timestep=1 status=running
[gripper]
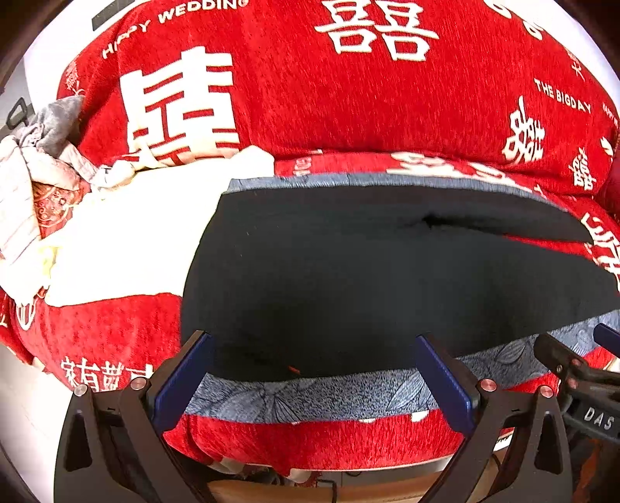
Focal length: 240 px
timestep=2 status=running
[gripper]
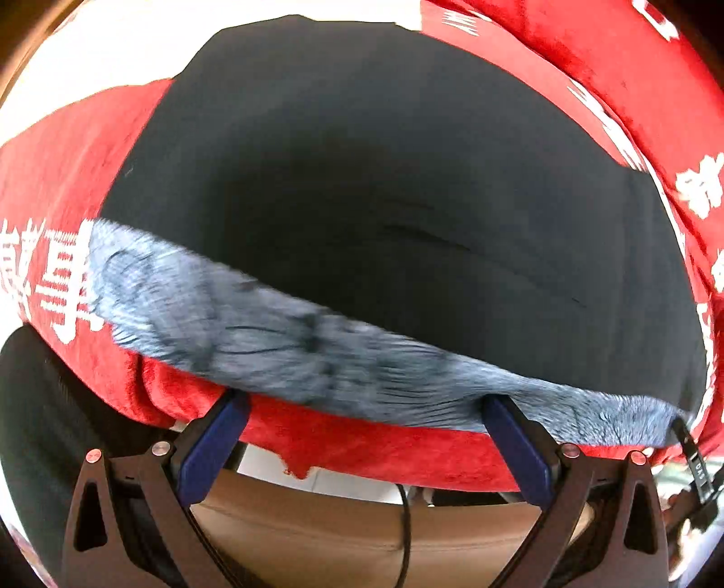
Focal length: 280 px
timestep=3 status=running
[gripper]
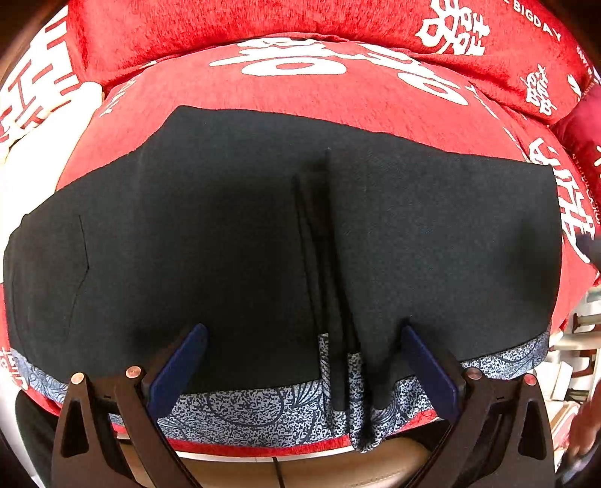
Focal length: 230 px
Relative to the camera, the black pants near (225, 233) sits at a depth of 12 cm.
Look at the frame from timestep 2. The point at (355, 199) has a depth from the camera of 10 cm.
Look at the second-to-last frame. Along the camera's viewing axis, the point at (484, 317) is 11 cm out.
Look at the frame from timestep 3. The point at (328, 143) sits 13 cm from the camera.
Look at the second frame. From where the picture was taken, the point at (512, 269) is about 11 cm away.
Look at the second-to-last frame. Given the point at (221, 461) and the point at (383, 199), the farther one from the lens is the point at (383, 199).
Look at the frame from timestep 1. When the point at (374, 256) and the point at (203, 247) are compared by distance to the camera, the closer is the point at (374, 256).
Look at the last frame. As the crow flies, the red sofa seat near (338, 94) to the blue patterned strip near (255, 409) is 25 cm.
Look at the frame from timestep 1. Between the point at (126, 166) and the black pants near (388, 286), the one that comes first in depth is the black pants near (388, 286).
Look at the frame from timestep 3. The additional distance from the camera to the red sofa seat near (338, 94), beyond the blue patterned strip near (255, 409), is 8 cm.
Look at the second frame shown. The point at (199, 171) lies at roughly 9 cm from the camera.
